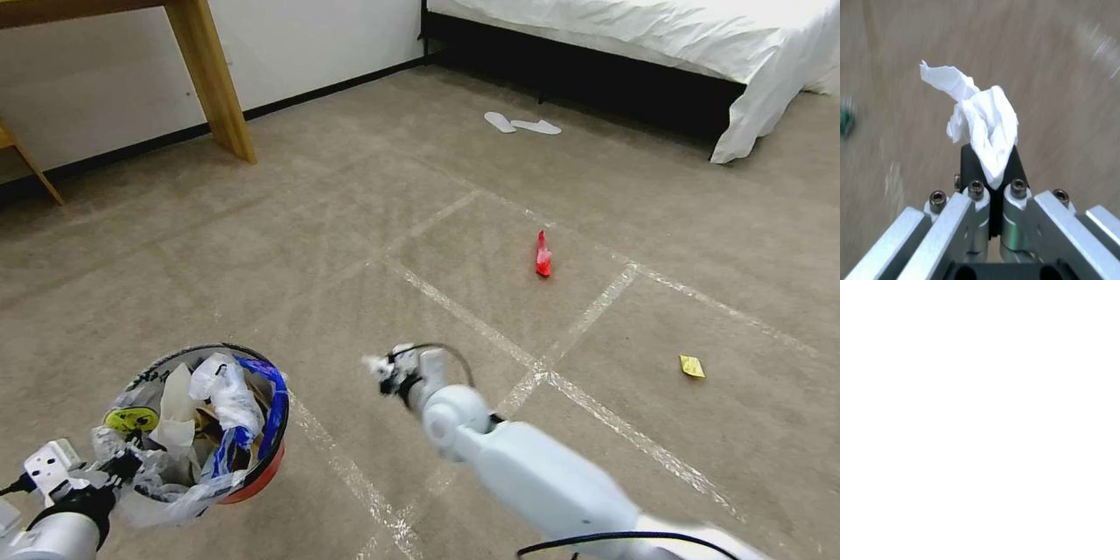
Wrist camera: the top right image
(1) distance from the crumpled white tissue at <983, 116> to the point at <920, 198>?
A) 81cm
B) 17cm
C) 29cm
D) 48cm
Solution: C
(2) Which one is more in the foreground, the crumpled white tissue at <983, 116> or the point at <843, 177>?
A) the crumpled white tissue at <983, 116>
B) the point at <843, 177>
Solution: A
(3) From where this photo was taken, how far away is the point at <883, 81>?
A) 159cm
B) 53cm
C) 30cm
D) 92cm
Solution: B
